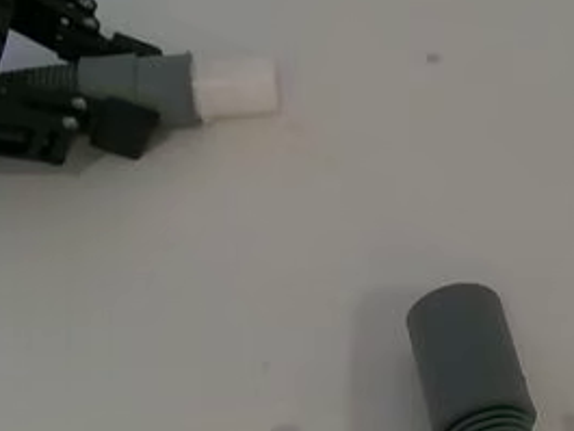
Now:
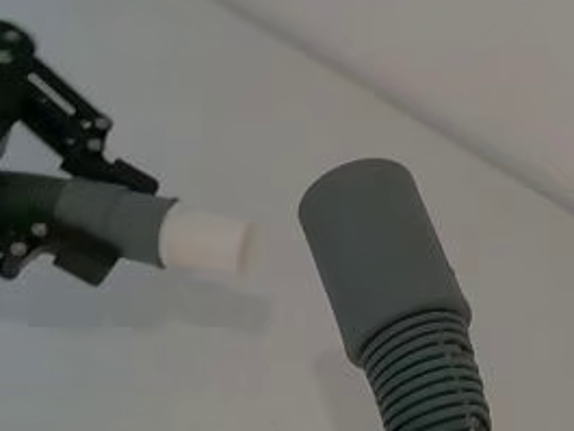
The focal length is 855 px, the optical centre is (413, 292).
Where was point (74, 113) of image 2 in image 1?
moved
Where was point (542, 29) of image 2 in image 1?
out of view
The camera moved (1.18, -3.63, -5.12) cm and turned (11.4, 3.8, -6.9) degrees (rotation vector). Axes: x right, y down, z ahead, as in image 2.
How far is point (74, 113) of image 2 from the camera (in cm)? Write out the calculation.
In image 1: it moved, so can't triangulate
Estimated depth ≈ 30.7 cm
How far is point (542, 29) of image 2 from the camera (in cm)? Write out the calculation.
In image 1: out of view, so can't triangulate
Estimated depth ≈ 45.9 cm
